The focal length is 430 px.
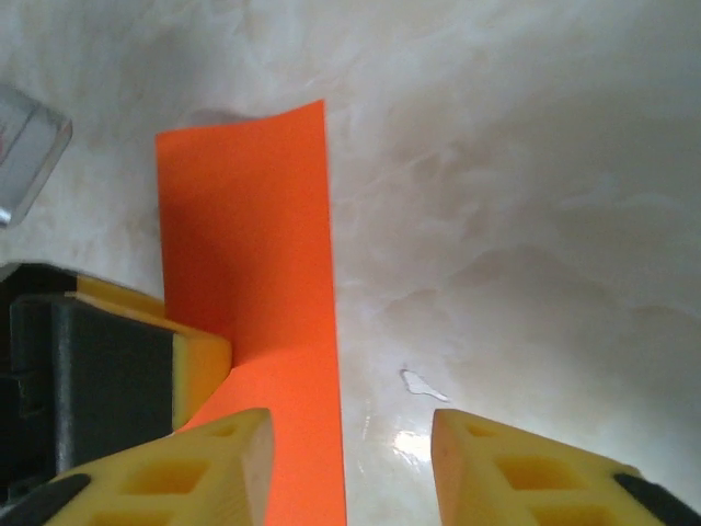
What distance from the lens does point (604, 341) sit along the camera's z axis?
0.10m

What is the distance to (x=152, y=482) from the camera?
0.07 metres

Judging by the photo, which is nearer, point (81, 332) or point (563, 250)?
point (563, 250)

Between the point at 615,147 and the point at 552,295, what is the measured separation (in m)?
0.04

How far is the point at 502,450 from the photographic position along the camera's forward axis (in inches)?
2.82

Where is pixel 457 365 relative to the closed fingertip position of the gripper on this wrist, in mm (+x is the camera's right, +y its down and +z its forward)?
(31, -6, 35)

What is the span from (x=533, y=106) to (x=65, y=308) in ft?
0.48

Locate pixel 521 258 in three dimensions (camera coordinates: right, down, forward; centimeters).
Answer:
(4.5, -0.3, 11.4)

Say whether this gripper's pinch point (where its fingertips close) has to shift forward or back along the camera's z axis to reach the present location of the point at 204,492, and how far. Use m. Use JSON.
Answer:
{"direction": "back", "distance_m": 0.033}

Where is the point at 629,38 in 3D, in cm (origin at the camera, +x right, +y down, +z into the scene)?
(6.3, -5.1, 9.6)

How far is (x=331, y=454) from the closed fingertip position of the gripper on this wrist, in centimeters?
7.8

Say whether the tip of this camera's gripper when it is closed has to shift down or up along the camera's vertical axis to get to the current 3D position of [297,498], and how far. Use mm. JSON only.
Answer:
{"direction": "down", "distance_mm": 59}

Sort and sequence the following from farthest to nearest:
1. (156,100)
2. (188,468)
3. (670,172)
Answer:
(156,100), (670,172), (188,468)

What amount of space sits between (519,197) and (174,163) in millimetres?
169

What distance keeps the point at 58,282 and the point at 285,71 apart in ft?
0.44

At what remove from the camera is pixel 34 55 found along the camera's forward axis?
14.10 inches

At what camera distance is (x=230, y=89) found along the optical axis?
19.0 cm

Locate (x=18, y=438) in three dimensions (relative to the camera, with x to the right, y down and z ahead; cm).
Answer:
(-10.2, 5.2, 13.0)

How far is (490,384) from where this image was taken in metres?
0.12

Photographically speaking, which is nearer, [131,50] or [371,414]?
[371,414]

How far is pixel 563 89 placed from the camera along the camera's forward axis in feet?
0.34

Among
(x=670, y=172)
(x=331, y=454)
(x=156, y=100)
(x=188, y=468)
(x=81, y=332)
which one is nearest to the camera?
(x=188, y=468)

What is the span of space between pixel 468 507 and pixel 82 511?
0.06m

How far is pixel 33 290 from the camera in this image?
180 mm

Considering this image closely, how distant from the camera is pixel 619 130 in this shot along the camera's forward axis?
0.10 m

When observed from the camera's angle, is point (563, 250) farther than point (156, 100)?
No

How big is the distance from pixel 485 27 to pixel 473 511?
0.380ft
